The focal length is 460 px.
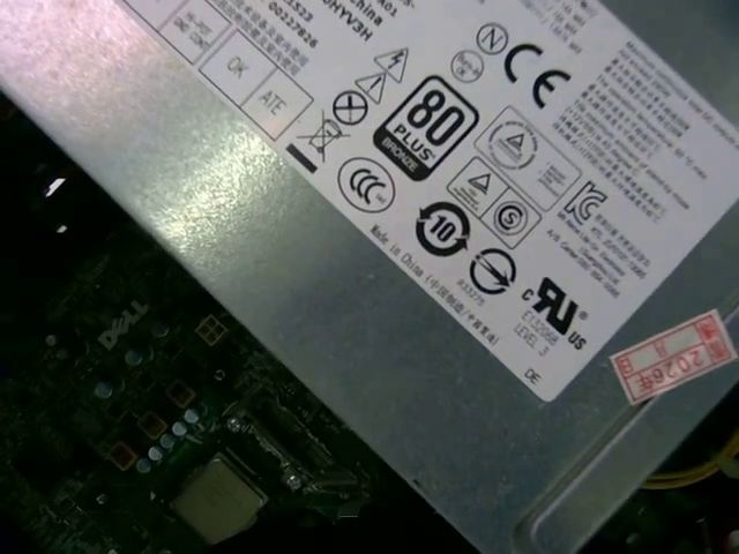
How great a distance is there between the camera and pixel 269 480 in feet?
0.645

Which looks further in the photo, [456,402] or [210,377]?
[210,377]

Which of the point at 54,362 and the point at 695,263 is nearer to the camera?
the point at 695,263

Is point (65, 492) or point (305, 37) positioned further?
point (65, 492)

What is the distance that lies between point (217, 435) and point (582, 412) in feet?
0.575

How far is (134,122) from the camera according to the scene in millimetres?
59

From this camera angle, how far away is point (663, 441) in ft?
0.191

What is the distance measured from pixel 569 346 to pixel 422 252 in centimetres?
2.3

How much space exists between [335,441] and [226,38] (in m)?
0.174

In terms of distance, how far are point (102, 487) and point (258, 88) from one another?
209mm

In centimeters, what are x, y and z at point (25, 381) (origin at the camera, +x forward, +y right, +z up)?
(19.9, -15.2, -4.4)

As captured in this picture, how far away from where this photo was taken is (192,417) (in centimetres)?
19.2

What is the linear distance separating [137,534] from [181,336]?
3.54 inches

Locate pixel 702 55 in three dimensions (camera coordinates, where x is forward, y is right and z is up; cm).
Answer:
(5.9, 4.3, 3.0)

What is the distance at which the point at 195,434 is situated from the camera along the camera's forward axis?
19.8 cm

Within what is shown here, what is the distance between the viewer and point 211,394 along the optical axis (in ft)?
0.653

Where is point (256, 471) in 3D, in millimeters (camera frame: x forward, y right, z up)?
(196, -49, -82)

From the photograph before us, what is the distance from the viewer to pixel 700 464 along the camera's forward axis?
0.136m

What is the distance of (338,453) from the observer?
200 millimetres

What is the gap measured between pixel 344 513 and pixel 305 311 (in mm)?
172

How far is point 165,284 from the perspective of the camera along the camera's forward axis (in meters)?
0.200
